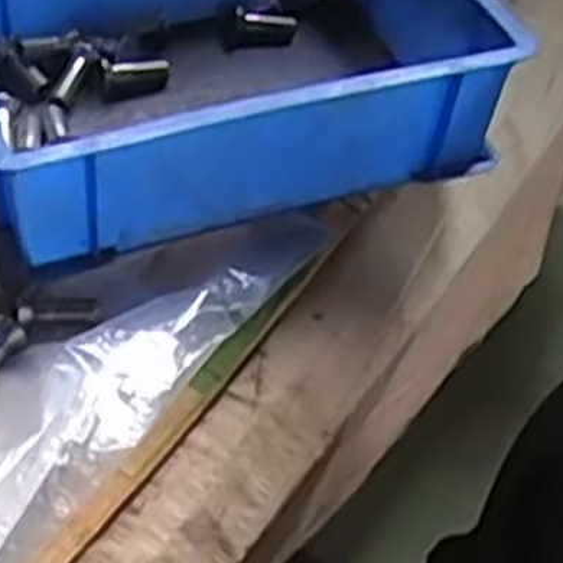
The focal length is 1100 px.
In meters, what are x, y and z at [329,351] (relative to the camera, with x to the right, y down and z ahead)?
(0.022, 0.031, 0.504)

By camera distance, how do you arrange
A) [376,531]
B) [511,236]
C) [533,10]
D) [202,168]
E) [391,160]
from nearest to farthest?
[202,168] < [391,160] < [533,10] < [511,236] < [376,531]

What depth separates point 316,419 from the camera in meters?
0.497

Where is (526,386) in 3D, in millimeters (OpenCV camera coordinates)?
(179, 76, 834)

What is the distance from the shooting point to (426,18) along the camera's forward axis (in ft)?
1.794

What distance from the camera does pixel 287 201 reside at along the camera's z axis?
509mm

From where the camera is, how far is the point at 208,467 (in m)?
0.458

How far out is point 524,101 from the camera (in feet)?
1.976

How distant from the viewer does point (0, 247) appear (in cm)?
47.2

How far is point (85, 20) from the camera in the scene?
563 mm

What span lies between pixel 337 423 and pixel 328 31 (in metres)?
0.230

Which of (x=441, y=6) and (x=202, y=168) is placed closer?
(x=202, y=168)

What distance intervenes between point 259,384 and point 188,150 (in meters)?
0.108

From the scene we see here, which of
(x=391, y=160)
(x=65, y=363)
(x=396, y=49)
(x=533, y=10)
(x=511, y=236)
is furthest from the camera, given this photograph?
(x=511, y=236)

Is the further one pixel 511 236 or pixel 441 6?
pixel 511 236

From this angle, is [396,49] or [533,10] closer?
[396,49]

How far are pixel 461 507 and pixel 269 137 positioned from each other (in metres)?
0.459

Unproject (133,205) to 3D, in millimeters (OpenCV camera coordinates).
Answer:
(-63, -32, 462)

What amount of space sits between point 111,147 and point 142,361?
3.31 inches

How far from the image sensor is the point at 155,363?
428mm

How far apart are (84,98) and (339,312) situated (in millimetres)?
165

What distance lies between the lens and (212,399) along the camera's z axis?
0.469 metres

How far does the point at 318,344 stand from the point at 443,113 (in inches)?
4.63
